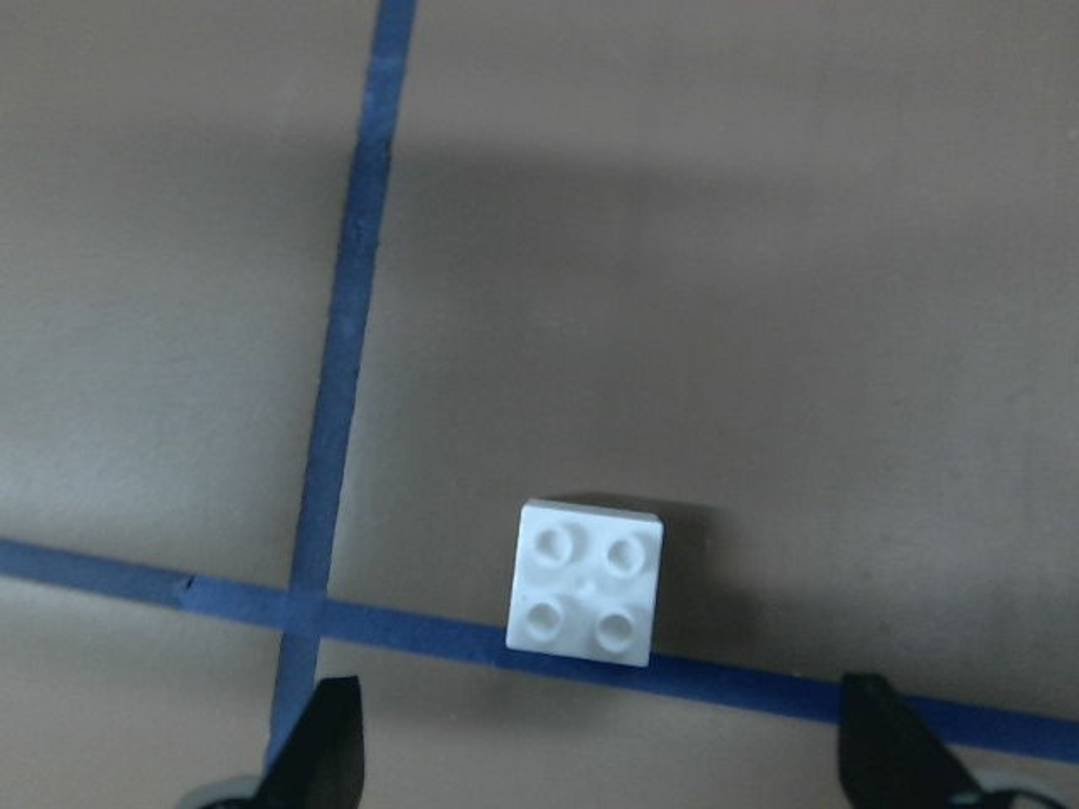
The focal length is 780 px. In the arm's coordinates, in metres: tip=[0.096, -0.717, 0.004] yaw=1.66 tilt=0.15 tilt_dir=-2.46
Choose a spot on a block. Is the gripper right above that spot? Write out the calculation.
Block: pixel (585, 572)
Going straight down, the gripper lands at: (605, 667)
Offset right in the image ~ -0.004 m
Offset up in the image ~ 0.023 m
Image right, in the arm's axes = (cos(yaw), sin(yaw)) = (cos(1.66), sin(1.66)) = (-0.089, 0.996)
Image up, in the arm's axes = (-sin(yaw), cos(yaw)) = (-0.996, -0.089)
Move = offset right * image right + offset up * image up = -0.004 * (-0.089, 0.996) + 0.023 * (-0.996, -0.089) = (-0.023, -0.006) m
Target = tip + move = (0.096, -0.717) + (-0.023, -0.006) = (0.073, -0.723) m
Distance to move = sqrt((-0.023)**2 + (-0.006)**2) = 0.024 m
Lined up (within 0.02 m)? 0.024 >= 0.02, so no
